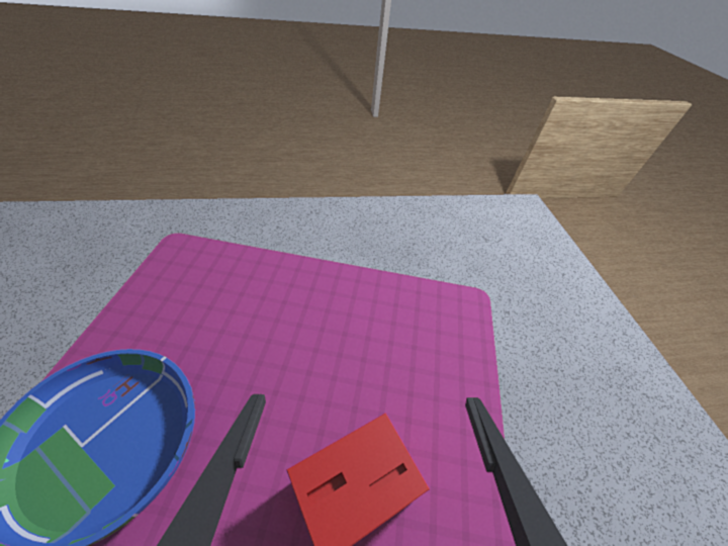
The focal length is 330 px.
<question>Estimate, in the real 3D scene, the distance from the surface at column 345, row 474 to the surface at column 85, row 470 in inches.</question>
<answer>6.1 in.</answer>
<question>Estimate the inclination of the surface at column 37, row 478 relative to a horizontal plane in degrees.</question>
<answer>0°.</answer>
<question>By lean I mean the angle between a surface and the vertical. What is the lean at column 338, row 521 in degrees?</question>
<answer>90°.</answer>
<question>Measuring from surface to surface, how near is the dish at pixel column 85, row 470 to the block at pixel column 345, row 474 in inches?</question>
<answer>2.5 in.</answer>
